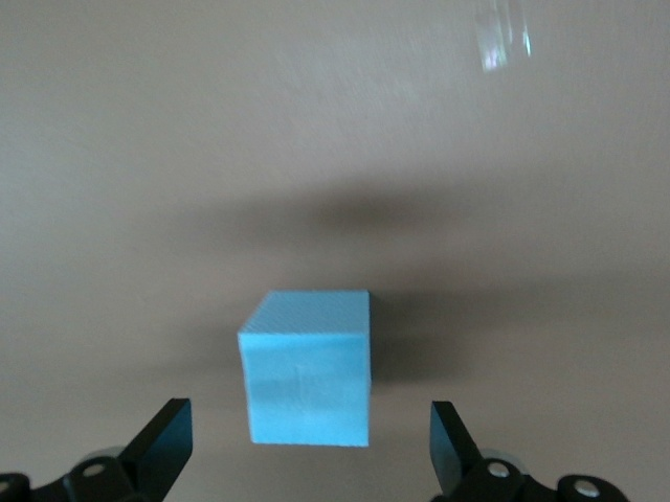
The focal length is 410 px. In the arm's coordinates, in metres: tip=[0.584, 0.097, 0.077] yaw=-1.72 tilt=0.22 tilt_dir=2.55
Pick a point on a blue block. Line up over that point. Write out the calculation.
Blue block: pixel (306, 367)
Going straight down, the gripper lands at: (320, 375)
Offset right in the image ≈ -0.007 m
Offset up in the image ≈ 0.004 m
Image right, in the arm's axes = (cos(yaw), sin(yaw)) = (cos(-1.72), sin(-1.72)) = (-0.149, -0.989)
Image up, in the arm's axes = (-sin(yaw), cos(yaw)) = (0.989, -0.149)
Move = offset right × image right + offset up × image up = -0.007 × (-0.149, -0.989) + 0.004 × (0.989, -0.149) = (0.005, 0.006) m
New position = tip + move = (0.584, 0.097) + (0.005, 0.006) = (0.589, 0.103) m
Length of the move = √(0.005² + 0.006²) = 0.008 m
Lined up before the move (within 0.02 m)? 0.008 < 0.02, so yes
